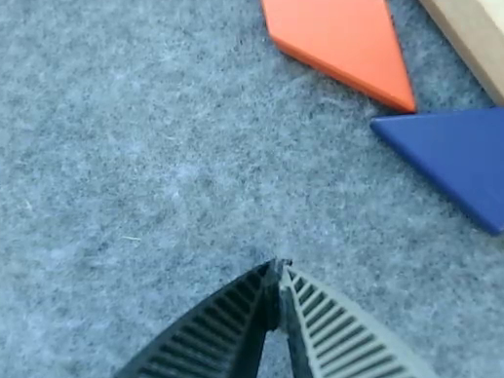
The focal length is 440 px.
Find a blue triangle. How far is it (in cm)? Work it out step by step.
Position in the image: (495, 158)
Opposite edges: (489, 109), (497, 233)
Size in the image = √((497 − 489)² + (233 − 109)²) = 124 px
Physical size ≈ 3.4 cm
Depth = focal length × physical size / size in the image = 440 × 3.4 / 124 = 12.1 cm
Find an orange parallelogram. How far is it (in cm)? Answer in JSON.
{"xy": [330, 23], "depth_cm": 13.0}
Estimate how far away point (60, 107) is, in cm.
15.4
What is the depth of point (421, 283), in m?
0.129
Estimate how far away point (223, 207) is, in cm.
14.1
